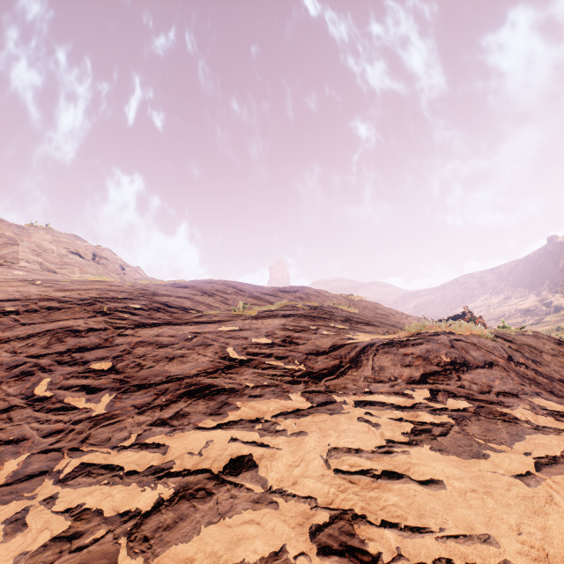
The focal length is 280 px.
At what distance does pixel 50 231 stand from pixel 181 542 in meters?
35.5

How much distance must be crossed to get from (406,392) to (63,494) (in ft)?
12.7

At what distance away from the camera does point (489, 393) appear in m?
3.91

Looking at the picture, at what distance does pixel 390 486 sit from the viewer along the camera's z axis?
206 cm

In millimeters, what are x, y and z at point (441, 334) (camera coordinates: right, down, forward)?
(3095, 1015, 5457)

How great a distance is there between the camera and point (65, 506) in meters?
2.12

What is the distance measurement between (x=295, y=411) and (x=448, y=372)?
258 centimetres

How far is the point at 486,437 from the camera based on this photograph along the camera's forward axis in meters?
2.74

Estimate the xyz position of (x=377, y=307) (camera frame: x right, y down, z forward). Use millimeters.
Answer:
(6024, 1638, 17766)

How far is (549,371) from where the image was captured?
227 inches

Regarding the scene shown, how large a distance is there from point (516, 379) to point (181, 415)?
4.99 m

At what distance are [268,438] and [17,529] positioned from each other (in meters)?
1.90

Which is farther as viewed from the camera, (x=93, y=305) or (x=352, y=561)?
(x=93, y=305)

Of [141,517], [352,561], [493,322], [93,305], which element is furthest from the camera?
[493,322]

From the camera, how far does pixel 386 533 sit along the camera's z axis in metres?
1.63

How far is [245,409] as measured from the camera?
11.5 feet

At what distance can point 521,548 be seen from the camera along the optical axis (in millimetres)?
1511

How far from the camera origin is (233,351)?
5594mm

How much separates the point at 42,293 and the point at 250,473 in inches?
401

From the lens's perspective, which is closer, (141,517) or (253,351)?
(141,517)

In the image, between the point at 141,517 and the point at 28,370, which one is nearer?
the point at 141,517

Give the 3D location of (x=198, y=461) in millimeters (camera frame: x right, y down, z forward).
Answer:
(-755, 1626, 2557)

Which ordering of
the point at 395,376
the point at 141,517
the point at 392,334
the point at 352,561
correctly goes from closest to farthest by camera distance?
the point at 352,561, the point at 141,517, the point at 395,376, the point at 392,334
